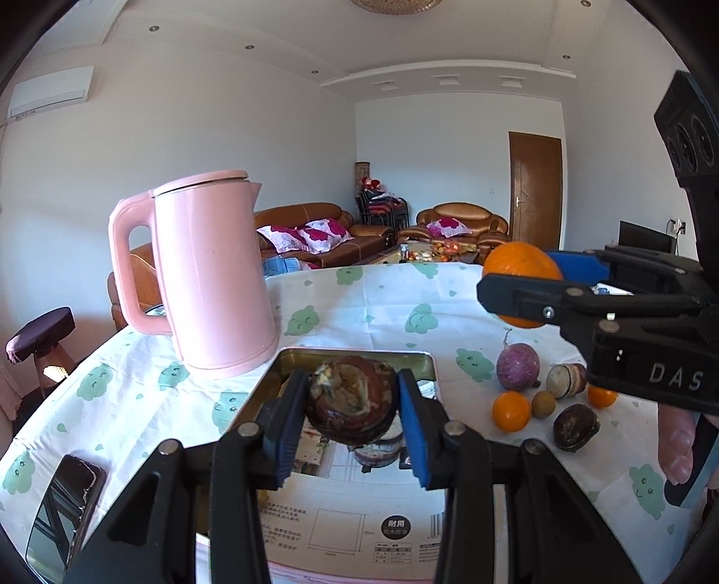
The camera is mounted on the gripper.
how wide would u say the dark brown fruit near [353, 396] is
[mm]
Something like 35 millimetres.
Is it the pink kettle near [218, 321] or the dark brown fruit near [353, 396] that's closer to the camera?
The dark brown fruit is closest.
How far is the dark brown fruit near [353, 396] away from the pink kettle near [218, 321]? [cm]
Roughly 23.4 centimetres.
